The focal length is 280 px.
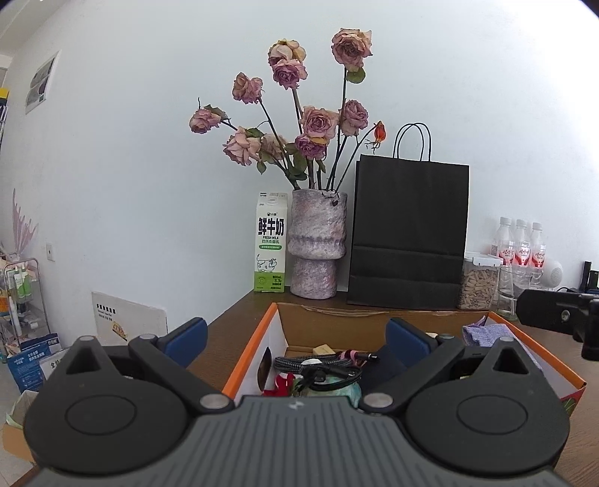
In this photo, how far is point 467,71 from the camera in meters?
0.559

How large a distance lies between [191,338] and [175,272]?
30.52 inches

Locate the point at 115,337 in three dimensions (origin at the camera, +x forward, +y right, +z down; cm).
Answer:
(92.8, -74.3, 35.5)

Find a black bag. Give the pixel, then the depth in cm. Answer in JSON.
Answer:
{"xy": [408, 232], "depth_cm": 56.3}

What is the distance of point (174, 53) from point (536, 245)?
127.6cm

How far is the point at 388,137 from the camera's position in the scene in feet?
2.085

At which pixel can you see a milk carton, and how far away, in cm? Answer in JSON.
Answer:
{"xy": [270, 243], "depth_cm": 63.9}

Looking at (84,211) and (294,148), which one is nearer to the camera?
(294,148)

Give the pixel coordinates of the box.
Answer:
(382, 318)

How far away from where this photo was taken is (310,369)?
0.745ft

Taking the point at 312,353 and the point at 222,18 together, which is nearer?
the point at 312,353

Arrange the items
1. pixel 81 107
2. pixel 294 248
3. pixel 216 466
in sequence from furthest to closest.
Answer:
1. pixel 81 107
2. pixel 294 248
3. pixel 216 466

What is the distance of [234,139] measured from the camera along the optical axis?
0.490 metres

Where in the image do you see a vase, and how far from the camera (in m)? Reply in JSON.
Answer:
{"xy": [318, 243], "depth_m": 0.592}

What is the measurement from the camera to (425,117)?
24.05 inches

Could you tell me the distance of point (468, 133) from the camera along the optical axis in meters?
0.591

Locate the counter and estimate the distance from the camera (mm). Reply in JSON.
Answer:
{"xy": [232, 333], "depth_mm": 428}

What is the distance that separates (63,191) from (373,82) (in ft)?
4.215

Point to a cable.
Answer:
(318, 365)

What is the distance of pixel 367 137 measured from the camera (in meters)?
0.635

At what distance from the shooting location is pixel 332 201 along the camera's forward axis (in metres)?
0.580

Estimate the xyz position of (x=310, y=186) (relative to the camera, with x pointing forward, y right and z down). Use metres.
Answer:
(0.591, 0.028, -0.138)

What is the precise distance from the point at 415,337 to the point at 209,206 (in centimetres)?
74.1
